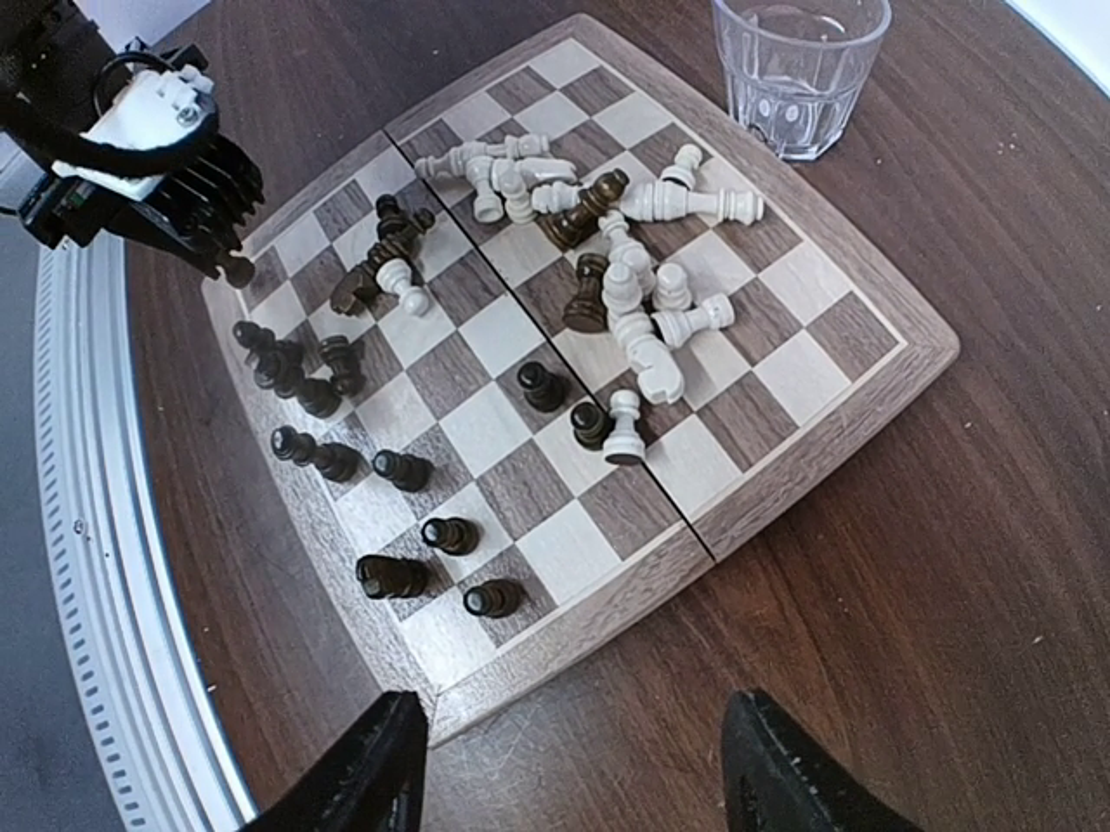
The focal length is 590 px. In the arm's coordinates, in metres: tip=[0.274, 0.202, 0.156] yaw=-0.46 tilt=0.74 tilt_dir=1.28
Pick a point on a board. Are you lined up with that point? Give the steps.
Board: at (835, 342)
Going straight down, the gripper lands at: (629, 651)
Error right in the image ≈ 0.093 m
Error up in the image ≈ 0.119 m
Image right, in the arm's axes = (cos(yaw), sin(yaw)) = (cos(-0.46), sin(-0.46)) = (0.896, -0.444)
Image up, in the arm's axes = (-sin(yaw), cos(yaw)) = (0.444, 0.896)
Move = error right * image right + error up * image up = 0.093 * (0.896, -0.444) + 0.119 * (0.444, 0.896) = (0.136, 0.065) m
Target = tip + move = (0.274, 0.202) + (0.136, 0.065) = (0.410, 0.267) m
Length of the move = sqrt(0.136^2 + 0.065^2) = 0.151 m
Lined up (within 0.02 m)? 0.151 >= 0.02, so no
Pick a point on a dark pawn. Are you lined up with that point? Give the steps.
Dark pawn: at (384, 576)
Going straight down, the gripper lands at: (629, 651)
Error right in the image ≈ -0.083 m
Error up in the image ≈ 0.030 m
Image right, in the arm's axes = (cos(yaw), sin(yaw)) = (cos(-0.46), sin(-0.46)) = (0.896, -0.444)
Image up, in the arm's axes = (-sin(yaw), cos(yaw)) = (0.444, 0.896)
Move = error right * image right + error up * image up = -0.083 * (0.896, -0.444) + 0.030 * (0.444, 0.896) = (-0.061, 0.064) m
Target = tip + move = (0.274, 0.202) + (-0.061, 0.064) = (0.213, 0.266) m
Length of the move = sqrt((-0.061)^2 + 0.064^2) = 0.088 m
Lined up (within 0.02 m)? 0.088 >= 0.02, so no
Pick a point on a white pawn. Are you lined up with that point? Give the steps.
White pawn: at (394, 276)
Going straight down, the gripper lands at: (629, 651)
Error right in the image ≈ -0.095 m
Error up in the image ≈ 0.163 m
Image right, in the arm's axes = (cos(yaw), sin(yaw)) = (cos(-0.46), sin(-0.46)) = (0.896, -0.444)
Image up, in the arm's axes = (-sin(yaw), cos(yaw)) = (0.444, 0.896)
Move = error right * image right + error up * image up = -0.095 * (0.896, -0.444) + 0.163 * (0.444, 0.896) = (-0.013, 0.188) m
Target = tip + move = (0.274, 0.202) + (-0.013, 0.188) = (0.261, 0.390) m
Length of the move = sqrt((-0.013)^2 + 0.188^2) = 0.188 m
Lined up (within 0.02 m)? 0.188 >= 0.02, so no
